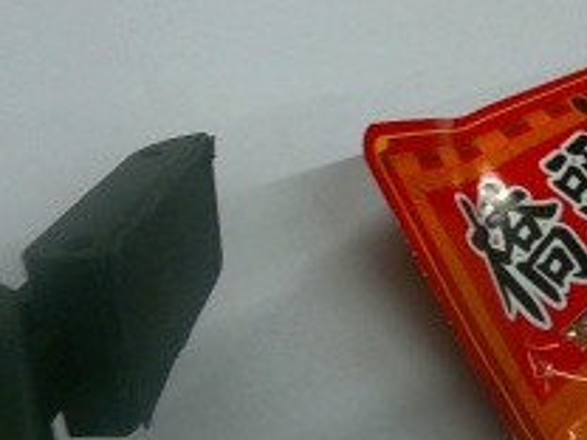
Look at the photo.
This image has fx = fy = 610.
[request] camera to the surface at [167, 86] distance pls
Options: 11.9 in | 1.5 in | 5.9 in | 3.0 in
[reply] 5.9 in
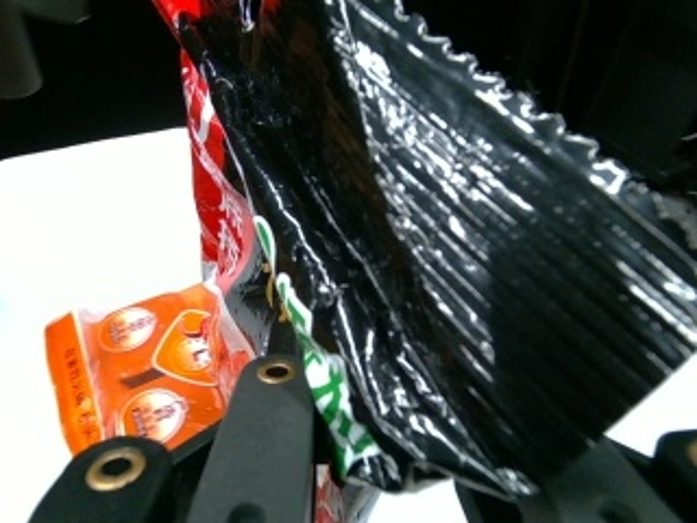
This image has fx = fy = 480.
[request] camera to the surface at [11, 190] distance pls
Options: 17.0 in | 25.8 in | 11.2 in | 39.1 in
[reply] 17.0 in
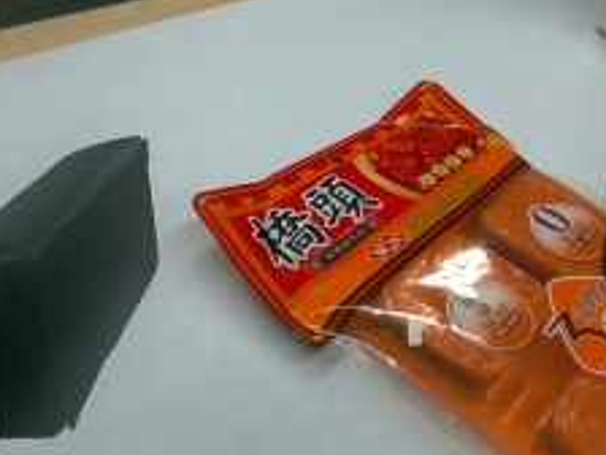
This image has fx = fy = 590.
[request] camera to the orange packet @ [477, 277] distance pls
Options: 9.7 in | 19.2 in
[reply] 9.7 in
